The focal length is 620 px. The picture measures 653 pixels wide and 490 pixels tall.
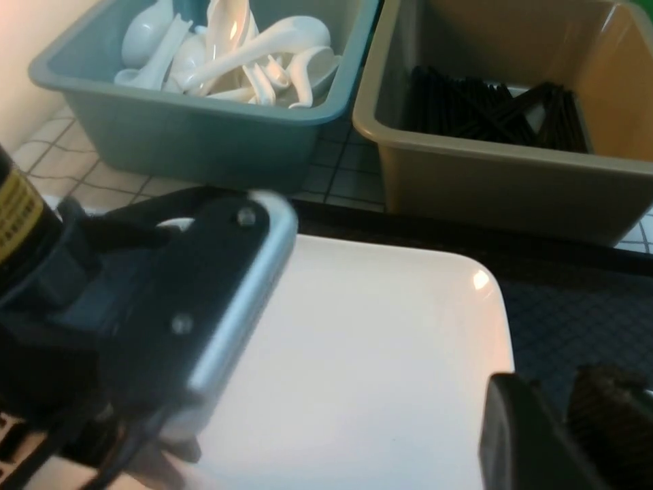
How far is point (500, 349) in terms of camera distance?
0.36m

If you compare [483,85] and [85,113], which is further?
[483,85]

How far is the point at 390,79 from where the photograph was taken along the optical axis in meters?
0.49

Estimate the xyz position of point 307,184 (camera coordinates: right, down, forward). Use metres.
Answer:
(-0.016, -0.049, 0.505)

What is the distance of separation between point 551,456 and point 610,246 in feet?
1.34

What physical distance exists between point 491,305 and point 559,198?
9.3 centimetres

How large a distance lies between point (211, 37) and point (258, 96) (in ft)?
0.32

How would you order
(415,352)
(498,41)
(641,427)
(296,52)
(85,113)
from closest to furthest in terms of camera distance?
(641,427), (415,352), (85,113), (296,52), (498,41)

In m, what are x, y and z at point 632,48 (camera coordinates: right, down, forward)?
(0.261, -0.167, 0.532)

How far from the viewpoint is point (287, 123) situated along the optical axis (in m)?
0.41

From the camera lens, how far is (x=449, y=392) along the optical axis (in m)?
0.35

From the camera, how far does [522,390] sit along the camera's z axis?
100 millimetres

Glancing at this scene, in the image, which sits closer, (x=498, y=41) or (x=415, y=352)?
(x=415, y=352)

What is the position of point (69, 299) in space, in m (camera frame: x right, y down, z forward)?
(-0.075, 0.016, 0.179)

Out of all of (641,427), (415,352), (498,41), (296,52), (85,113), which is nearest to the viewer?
(641,427)

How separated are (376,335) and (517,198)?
13.8 centimetres

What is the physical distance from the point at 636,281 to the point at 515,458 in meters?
0.40

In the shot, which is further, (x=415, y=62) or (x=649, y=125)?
(x=415, y=62)

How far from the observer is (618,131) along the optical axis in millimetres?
512

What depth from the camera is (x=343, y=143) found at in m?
0.55

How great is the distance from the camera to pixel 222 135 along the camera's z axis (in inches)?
17.39

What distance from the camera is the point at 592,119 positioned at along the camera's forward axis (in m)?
0.57

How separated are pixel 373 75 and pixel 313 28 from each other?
4.88 inches
